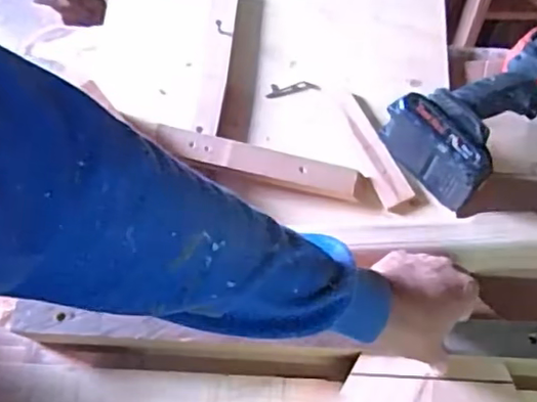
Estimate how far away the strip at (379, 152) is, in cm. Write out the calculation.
Endpoints: (338, 95), (403, 204)
True span: about 13.9 cm
Span in pixels = sqrt((403 - 338)^2 + (204 - 95)^2) = 127 px
Focal length: about 620 px
Distance from the camera = focal length * true span / span in pixels = 620 * 13.9 / 127 = 67.9 cm
